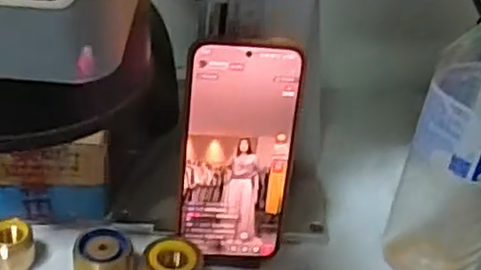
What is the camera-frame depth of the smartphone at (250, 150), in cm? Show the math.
Edge pixels: (247, 43), (234, 258)
Actual span across the line of sight ≈ 14.8 cm
Span in the image = √((247 − 234)² + (258 − 43)²) = 215 px
Focal length ≈ 660 px
Distance = focal length × actual span / span in the image = 660 × 14.8 / 215 = 45.4 cm
